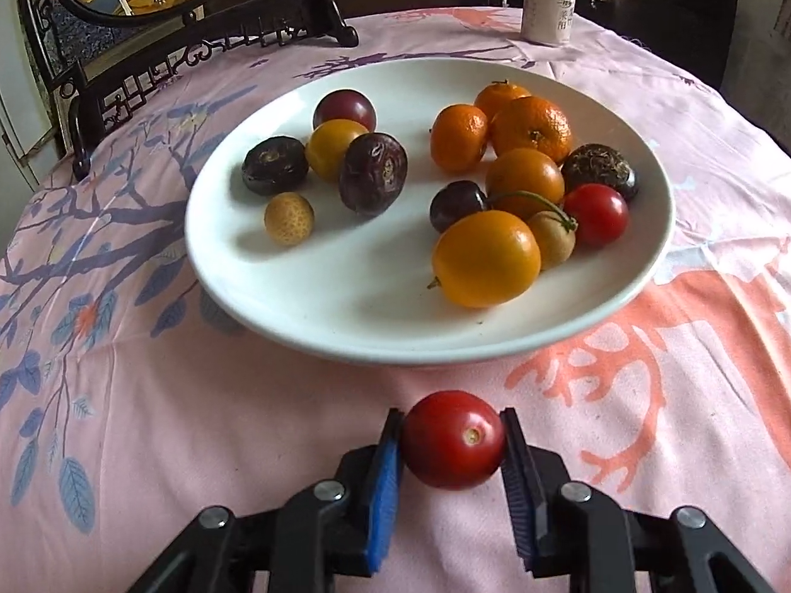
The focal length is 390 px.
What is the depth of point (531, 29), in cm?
38.3
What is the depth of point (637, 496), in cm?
12.0
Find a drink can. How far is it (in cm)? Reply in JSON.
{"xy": [549, 11], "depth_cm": 34.9}
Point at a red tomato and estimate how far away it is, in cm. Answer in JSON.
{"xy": [453, 439], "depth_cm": 9.9}
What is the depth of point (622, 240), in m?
0.167
